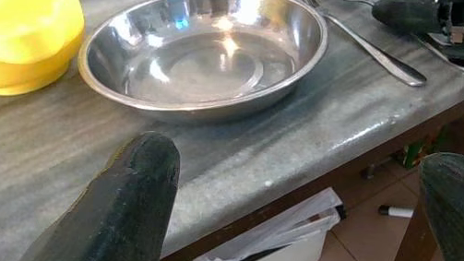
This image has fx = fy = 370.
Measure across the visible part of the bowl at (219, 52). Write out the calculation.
Actual span: about 15.3 cm
Endpoints: (80, 71), (328, 39)
Apparent span = sqrt((328 - 80)^2 + (71 - 39)^2) = 250 px
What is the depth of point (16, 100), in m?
0.248
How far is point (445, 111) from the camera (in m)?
0.246
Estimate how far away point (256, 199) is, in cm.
19.2
